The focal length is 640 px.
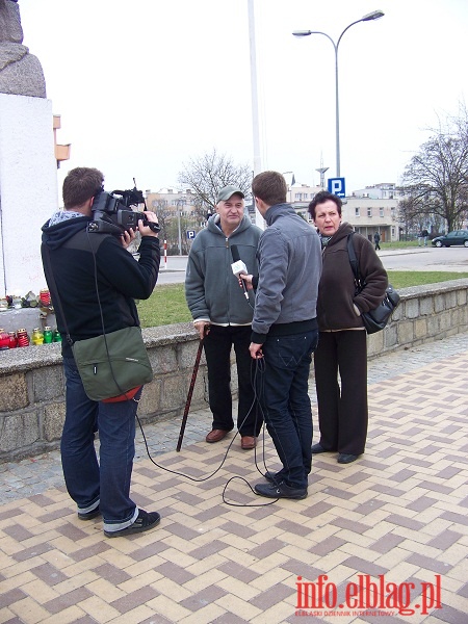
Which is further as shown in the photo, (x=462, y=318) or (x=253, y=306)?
(x=462, y=318)

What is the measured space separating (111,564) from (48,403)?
1.73m

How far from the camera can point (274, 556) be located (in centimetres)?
303

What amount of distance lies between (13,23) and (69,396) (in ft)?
13.8

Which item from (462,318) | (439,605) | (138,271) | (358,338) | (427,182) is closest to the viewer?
(439,605)

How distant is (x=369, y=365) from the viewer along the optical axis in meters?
7.12

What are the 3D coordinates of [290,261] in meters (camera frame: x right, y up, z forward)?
(0.31, 0.28, 3.51)

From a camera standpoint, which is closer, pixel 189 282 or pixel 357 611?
pixel 357 611

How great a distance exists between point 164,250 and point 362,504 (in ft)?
111

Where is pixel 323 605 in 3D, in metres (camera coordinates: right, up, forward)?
(0.37, -1.21, 2.63)

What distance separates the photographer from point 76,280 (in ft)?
9.95

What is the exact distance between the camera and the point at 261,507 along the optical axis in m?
3.62

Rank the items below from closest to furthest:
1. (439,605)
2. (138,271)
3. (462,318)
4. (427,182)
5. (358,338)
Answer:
1. (439,605)
2. (138,271)
3. (358,338)
4. (462,318)
5. (427,182)

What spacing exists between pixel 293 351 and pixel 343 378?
2.91 feet

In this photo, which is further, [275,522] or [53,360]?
[53,360]

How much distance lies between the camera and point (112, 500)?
128 inches

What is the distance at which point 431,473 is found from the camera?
4020 mm

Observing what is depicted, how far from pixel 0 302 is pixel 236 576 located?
372 cm

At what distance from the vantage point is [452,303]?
29.2 feet

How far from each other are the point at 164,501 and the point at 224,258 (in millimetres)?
1728

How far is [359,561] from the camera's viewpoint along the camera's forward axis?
298 cm

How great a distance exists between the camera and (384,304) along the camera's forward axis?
440 centimetres

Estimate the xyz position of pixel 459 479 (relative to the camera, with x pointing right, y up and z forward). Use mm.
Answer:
(1376, -1027, 3902)
